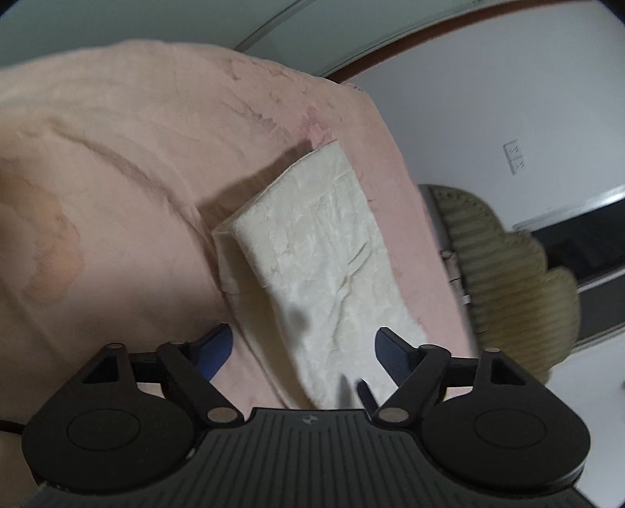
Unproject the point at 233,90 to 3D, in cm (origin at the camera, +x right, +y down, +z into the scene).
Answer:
(-6.4, -15.5, 22.9)

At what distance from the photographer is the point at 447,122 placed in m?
1.27

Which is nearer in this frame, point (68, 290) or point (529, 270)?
point (68, 290)

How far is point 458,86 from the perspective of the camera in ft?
3.77

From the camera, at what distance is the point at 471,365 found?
0.255 ft

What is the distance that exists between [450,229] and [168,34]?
5.182 feet

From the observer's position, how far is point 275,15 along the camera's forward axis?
0.58 metres

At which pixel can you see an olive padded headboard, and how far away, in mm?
(508, 273), 1400 mm

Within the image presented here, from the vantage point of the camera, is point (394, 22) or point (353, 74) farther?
point (353, 74)

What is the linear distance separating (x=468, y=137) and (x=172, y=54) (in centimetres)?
154.2

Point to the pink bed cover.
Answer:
[117, 164]

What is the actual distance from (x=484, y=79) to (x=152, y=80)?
5.264 feet

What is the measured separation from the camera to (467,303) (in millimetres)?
1603

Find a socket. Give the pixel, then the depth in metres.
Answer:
[515, 156], 1.162 metres

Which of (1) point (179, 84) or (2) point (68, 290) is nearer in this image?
(2) point (68, 290)

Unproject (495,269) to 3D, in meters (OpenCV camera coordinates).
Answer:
(1.146, 0.069, 1.429)

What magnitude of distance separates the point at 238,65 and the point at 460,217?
1518 mm

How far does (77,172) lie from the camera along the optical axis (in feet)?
0.37

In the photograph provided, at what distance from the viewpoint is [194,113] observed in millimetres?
185

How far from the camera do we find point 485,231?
1383 millimetres
